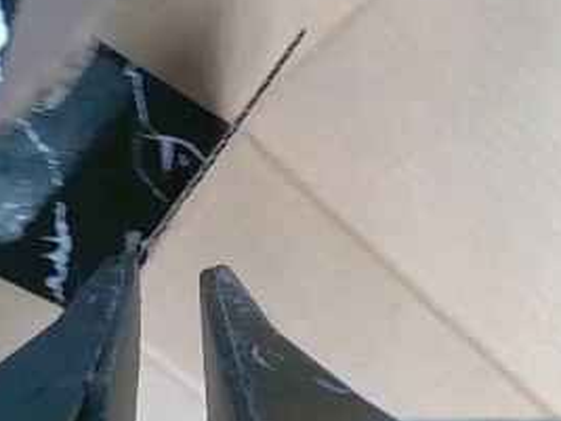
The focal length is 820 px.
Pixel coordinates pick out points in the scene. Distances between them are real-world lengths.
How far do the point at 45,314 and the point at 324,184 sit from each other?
0.261ft

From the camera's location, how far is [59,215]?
19.0cm

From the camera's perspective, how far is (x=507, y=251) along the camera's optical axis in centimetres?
23.9

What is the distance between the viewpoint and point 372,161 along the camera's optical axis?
0.22 metres

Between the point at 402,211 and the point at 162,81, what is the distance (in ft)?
0.24

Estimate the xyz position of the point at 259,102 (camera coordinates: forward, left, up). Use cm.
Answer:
(20.9, 0.6, 2.8)

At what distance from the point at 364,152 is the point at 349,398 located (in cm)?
13.5

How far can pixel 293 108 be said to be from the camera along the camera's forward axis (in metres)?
0.21

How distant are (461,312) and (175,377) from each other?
0.09 meters

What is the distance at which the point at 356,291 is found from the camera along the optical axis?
225 millimetres

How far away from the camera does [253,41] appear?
197mm

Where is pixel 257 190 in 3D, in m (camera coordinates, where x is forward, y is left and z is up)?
(0.212, 0.006, 0.005)

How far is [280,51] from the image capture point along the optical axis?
0.660 feet

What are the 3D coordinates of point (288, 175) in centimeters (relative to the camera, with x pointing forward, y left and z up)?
(21.6, -0.2, 0.9)

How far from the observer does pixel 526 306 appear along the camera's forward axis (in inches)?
9.70

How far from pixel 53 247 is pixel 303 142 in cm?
6.9

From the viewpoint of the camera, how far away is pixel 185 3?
18.7 cm
